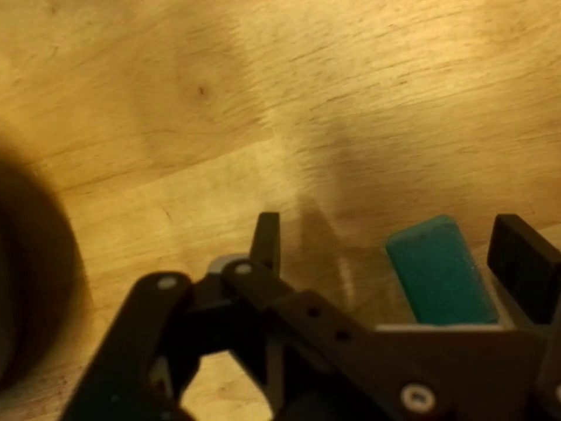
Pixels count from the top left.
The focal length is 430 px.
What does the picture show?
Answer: A black gripper is over a light wooden surface with a teal-green block near its jaws, and a dark rounded shape is at the left edge.
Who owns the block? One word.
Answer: Unknown
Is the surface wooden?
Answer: Yes, it's wooden.
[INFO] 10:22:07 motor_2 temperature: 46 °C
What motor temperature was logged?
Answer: The logged motor temperature was 46 °C.
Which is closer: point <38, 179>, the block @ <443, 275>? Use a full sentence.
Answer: Out of point <38, 179> and the block @ <443, 275>, closest to the camera is the block @ <443, 275>.
